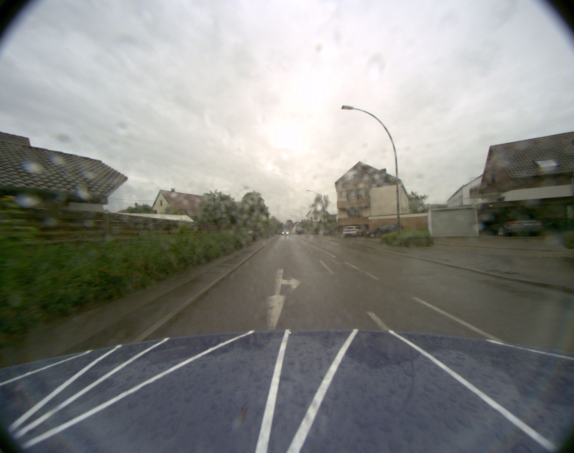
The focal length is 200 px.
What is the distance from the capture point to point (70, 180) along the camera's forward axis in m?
5.98

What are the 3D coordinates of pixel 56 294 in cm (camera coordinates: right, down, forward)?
(-353, 101, 307)

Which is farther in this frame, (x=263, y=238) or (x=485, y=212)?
(x=263, y=238)

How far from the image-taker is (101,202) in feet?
16.8

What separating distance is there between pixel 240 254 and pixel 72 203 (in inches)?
325

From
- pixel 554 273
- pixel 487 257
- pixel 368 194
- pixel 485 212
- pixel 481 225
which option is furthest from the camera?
pixel 368 194

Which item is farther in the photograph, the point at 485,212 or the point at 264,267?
the point at 485,212

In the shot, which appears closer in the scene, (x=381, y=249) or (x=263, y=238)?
(x=381, y=249)

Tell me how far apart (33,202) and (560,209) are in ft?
95.6

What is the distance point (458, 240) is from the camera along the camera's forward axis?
1362 cm

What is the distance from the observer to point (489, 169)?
21067 millimetres

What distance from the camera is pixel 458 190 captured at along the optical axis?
36.5m

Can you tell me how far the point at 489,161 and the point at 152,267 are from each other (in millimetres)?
30155

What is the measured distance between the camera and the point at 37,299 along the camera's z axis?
114 inches

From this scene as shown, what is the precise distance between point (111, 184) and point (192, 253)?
3517 millimetres

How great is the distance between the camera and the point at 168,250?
6.40m

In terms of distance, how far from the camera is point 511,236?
1367 centimetres

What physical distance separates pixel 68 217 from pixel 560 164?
29.0 m

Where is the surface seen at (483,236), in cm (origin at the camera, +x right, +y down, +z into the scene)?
(1437, 56, 1480)

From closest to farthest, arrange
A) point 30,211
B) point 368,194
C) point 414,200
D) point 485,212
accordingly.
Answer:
point 30,211
point 485,212
point 368,194
point 414,200

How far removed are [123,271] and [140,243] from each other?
170cm

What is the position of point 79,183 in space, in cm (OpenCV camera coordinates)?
(-612, -132, 591)

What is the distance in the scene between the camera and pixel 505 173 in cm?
1800
